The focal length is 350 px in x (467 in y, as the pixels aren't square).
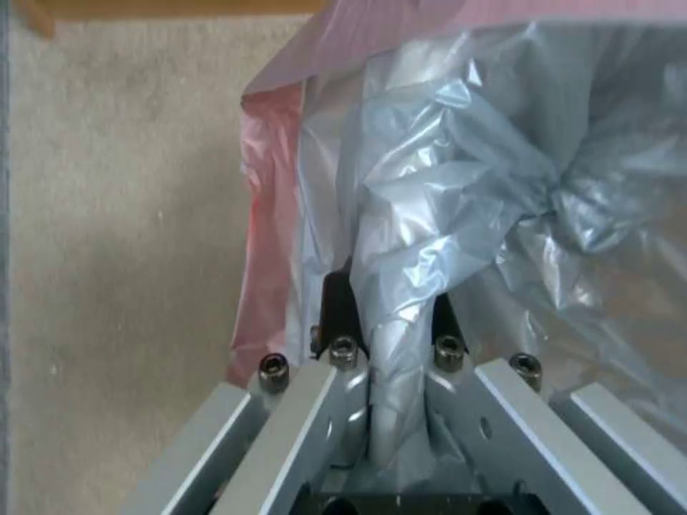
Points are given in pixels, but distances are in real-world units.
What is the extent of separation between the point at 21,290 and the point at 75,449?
12.6 centimetres

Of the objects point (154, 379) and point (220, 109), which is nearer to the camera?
point (154, 379)

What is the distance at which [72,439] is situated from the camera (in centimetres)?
32.2

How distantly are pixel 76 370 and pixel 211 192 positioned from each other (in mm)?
181

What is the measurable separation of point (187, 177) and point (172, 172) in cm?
1.7

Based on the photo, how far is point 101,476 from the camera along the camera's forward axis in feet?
1.05

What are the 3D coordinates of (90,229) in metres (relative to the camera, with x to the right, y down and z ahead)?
(-0.259, -0.021, 0.357)

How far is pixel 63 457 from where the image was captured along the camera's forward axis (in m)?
0.32

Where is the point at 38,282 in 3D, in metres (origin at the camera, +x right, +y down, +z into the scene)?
(-0.297, 0.019, 0.340)

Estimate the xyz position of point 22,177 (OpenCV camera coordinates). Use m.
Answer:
(-0.323, -0.059, 0.351)

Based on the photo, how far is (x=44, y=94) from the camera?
0.37 m

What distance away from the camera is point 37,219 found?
349 mm

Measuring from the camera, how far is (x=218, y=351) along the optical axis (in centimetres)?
36.0

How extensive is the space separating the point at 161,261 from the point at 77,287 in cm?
7.9

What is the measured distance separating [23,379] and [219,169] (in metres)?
0.23

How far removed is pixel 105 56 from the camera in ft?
1.26

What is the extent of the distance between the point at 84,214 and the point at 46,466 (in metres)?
0.18

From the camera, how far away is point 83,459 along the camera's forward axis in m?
0.32

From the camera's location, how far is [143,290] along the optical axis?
0.36 m
